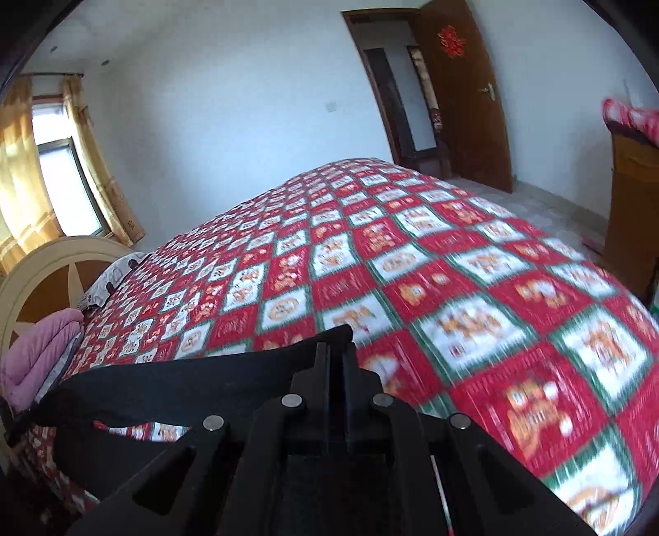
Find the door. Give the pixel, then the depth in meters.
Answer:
[465,95], 1.641 meters

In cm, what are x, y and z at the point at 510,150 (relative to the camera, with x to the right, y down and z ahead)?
(159.5, -118.2, 159.4)

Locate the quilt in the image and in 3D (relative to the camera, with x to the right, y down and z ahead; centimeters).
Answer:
(473, 288), at (15.6, 0.6, 24.7)

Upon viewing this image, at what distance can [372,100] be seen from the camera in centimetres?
193.9

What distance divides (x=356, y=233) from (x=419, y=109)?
13.734 ft

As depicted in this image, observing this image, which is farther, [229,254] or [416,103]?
[416,103]

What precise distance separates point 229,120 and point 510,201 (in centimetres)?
259.8

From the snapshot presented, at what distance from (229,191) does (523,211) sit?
259.1 centimetres

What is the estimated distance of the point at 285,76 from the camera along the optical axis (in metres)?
1.692

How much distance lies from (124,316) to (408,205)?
95.3 cm

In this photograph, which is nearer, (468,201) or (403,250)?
(403,250)

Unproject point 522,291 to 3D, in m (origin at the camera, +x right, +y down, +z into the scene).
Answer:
(0.200, 0.008, 0.208)

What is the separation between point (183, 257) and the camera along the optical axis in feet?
2.967

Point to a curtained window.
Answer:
(54, 173)

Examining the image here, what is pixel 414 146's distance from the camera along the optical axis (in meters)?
3.610

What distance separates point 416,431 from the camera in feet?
0.208

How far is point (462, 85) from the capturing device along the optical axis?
1583 millimetres

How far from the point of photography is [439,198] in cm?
56.2

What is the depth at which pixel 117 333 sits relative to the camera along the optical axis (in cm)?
58.2

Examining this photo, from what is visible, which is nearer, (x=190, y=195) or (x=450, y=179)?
(x=190, y=195)
